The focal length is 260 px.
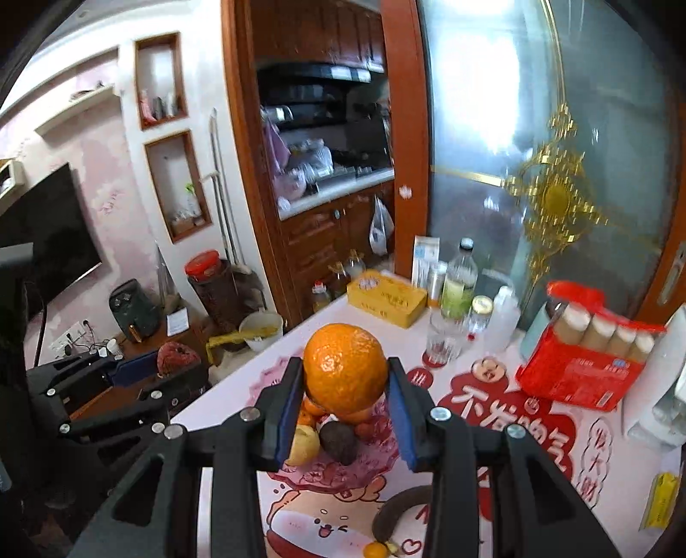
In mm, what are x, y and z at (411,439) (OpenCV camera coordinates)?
(20, 43, 69)

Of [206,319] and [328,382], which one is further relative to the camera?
[206,319]

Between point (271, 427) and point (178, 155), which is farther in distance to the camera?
point (178, 155)

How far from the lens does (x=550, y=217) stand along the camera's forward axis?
1.312 feet

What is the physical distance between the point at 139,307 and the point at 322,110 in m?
1.916

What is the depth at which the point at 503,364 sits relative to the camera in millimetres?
475

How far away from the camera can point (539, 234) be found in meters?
0.439

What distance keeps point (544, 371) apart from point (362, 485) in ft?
1.209

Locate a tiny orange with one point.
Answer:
(375, 550)

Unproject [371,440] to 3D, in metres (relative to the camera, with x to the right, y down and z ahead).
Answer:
(0.044, 0.232, 0.373)

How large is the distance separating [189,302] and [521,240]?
1688mm

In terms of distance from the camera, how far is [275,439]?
0.224 ft

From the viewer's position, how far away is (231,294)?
137.4 centimetres

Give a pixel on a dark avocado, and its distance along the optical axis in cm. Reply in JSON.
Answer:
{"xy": [338, 441], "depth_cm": 34.4}

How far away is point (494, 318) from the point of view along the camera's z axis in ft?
1.578

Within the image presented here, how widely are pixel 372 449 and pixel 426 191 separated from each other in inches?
21.72

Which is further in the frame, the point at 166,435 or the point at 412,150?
the point at 412,150

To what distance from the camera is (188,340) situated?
122.3cm

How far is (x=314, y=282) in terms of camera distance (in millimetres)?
1642
